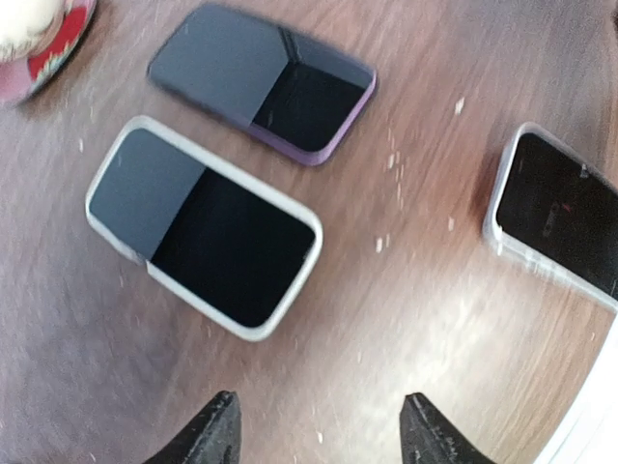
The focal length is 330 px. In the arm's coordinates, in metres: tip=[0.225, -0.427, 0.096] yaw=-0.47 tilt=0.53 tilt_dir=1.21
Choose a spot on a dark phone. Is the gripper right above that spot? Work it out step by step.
Dark phone: at (558, 207)
Spot straight below the gripper: (330, 351)
Offset right in the picture ≈ 0.140 m
Offset up in the picture ≈ 0.082 m
Picture right, in the arm's axes = (cos(yaw), sin(yaw)) = (cos(-0.47), sin(-0.47)) = (0.892, -0.453)
Picture up, in the arm's axes = (-sin(yaw), cos(yaw)) = (0.453, 0.892)
Move = offset right × picture right + offset up × picture up = 0.140 × (0.892, -0.453) + 0.082 × (0.453, 0.892) = (0.162, 0.010) m
Target = tip + move = (0.225, -0.427) + (0.162, 0.010) = (0.387, -0.417) m
Distance to move = √(0.162² + 0.010²) = 0.162 m
Lined up (within 0.02 m)? 0.162 ≥ 0.02, so no
